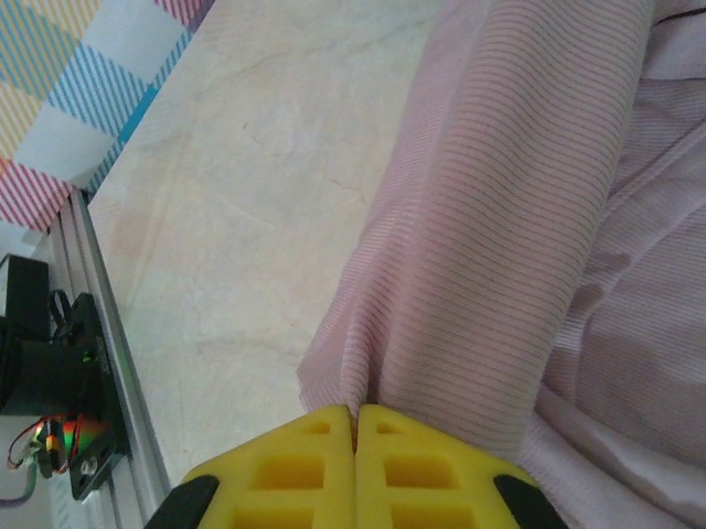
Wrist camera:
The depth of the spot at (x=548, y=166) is 4.3 inches.
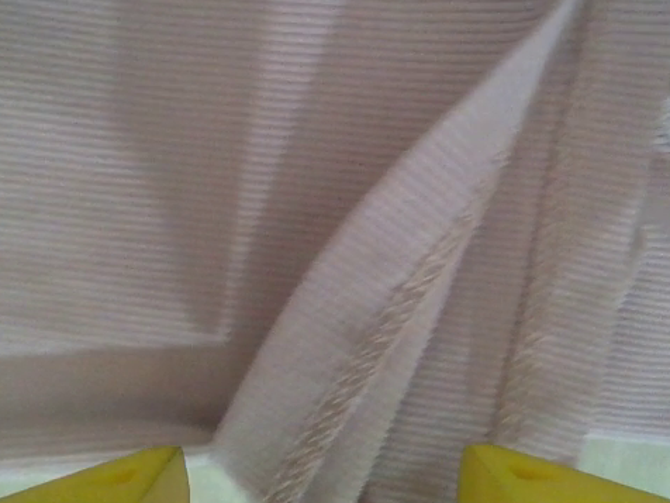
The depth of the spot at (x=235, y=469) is 4.0 inches.
